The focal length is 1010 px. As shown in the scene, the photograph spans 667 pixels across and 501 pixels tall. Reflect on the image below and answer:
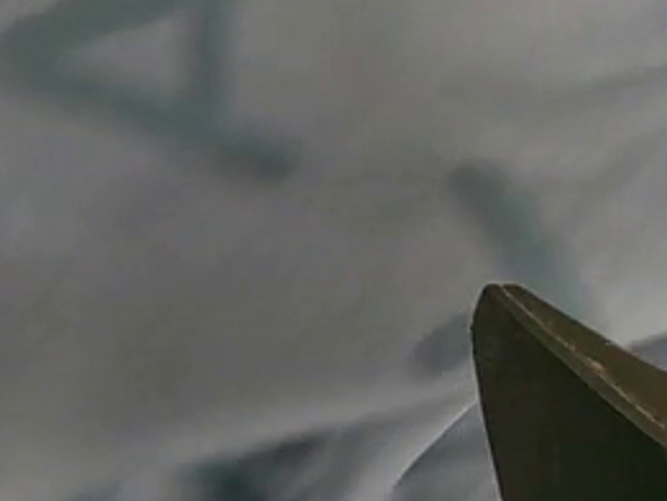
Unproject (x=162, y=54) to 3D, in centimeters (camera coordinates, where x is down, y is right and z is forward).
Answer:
(-3.6, -3.1, 18.1)

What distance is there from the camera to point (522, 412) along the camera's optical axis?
128 mm

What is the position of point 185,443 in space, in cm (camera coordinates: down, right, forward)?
(4.3, -3.3, 22.6)

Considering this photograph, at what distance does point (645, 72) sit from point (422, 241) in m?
0.058

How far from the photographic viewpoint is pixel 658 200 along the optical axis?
0.766 ft

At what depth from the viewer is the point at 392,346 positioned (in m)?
0.231

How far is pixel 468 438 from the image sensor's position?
9.90 inches

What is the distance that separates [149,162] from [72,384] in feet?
0.173

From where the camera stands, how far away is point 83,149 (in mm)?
185

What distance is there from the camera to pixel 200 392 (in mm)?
220

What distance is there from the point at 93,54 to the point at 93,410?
0.079 m

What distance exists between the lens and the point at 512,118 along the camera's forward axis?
211mm

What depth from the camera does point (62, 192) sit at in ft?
0.616

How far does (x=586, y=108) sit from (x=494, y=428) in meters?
0.096

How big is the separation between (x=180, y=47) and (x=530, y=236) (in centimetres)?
9.2

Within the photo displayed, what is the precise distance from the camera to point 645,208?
0.766 feet

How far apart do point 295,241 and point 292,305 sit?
0.051 feet

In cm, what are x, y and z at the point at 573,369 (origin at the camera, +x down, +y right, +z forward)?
(1.2, 2.5, 10.9)
